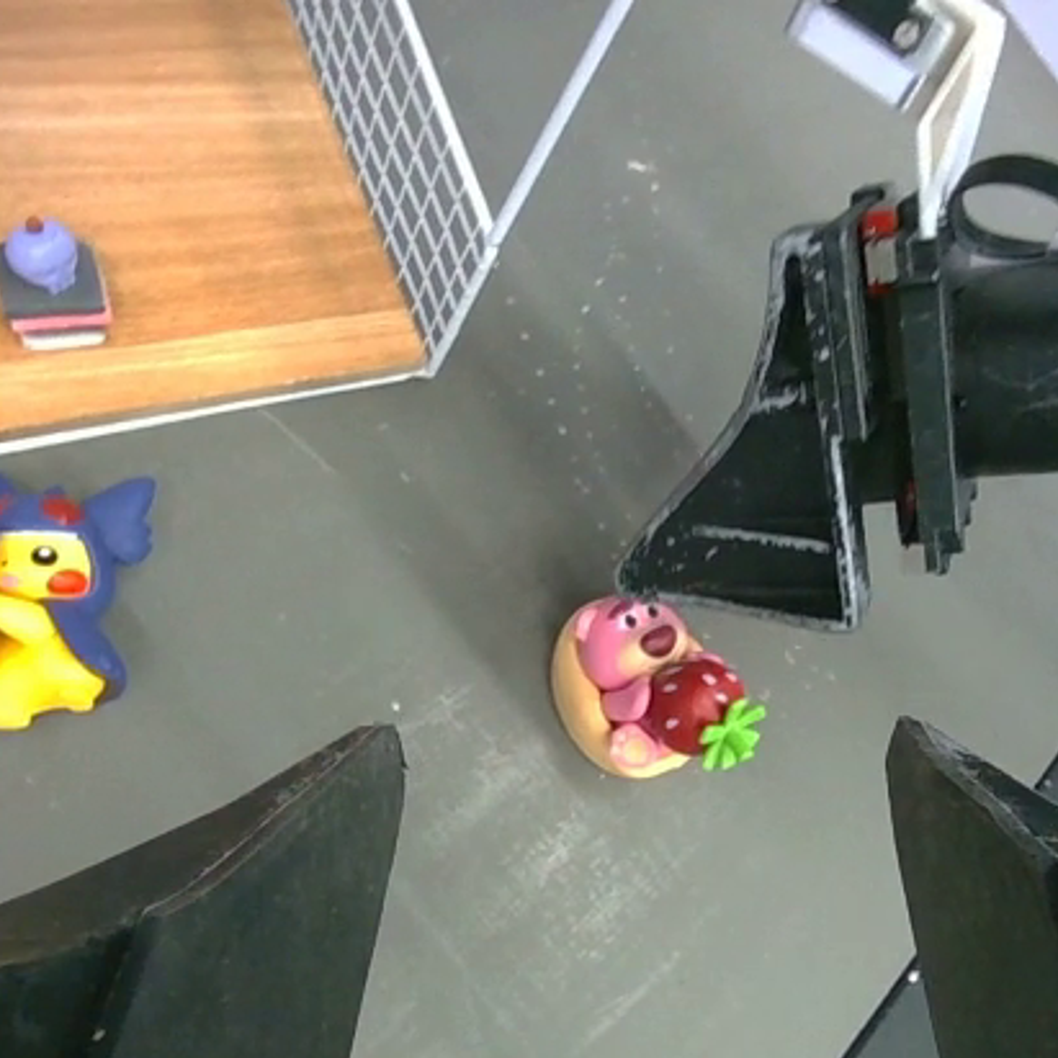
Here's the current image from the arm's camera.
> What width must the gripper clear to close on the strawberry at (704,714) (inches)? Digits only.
1.5
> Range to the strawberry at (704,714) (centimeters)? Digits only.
30.4
